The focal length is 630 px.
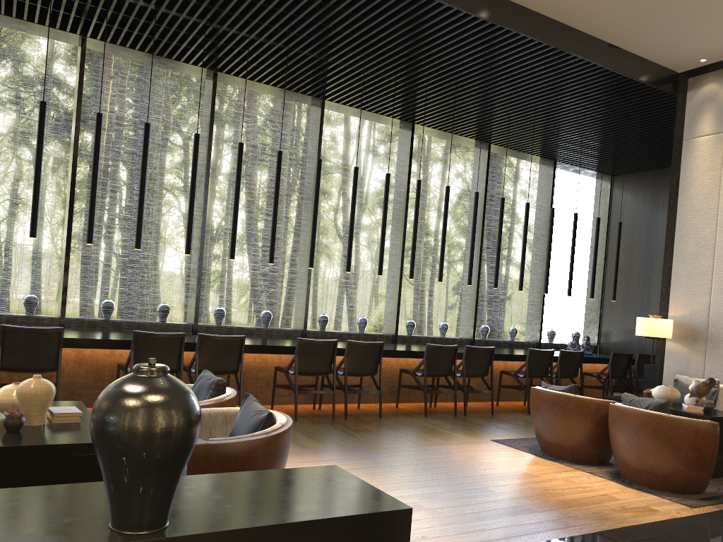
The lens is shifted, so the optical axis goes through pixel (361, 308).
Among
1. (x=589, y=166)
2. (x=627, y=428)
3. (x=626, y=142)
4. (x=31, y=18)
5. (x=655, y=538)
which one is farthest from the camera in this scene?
(x=589, y=166)

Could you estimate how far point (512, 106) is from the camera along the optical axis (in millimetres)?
8142

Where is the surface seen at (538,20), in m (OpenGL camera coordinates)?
(1.72, 2.80, -6.09)

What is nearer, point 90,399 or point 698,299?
point 90,399

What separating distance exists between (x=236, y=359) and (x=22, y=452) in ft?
11.2

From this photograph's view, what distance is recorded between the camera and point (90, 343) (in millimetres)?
5718

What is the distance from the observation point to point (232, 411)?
11.3ft

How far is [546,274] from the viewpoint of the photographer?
9.16 m

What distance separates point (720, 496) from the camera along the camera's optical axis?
4.65 meters

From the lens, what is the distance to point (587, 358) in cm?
914

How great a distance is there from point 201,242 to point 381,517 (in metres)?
6.16

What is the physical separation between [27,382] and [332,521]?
1774mm

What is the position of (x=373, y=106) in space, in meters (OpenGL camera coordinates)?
(0.16, 2.77, -8.60)

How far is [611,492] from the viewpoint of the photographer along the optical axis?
14.9 ft

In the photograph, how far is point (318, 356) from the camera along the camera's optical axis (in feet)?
21.1

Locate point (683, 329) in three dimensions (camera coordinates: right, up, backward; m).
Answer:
(3.62, -0.24, -7.02)

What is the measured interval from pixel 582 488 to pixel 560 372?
3885 millimetres

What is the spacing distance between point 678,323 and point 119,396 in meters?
6.84

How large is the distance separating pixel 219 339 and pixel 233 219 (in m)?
1.54

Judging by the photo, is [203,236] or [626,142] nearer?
[203,236]

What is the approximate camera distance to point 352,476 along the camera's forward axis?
253 centimetres

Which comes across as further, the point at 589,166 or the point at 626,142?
the point at 589,166

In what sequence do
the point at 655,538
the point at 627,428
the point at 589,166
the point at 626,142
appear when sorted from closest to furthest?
the point at 655,538
the point at 627,428
the point at 626,142
the point at 589,166
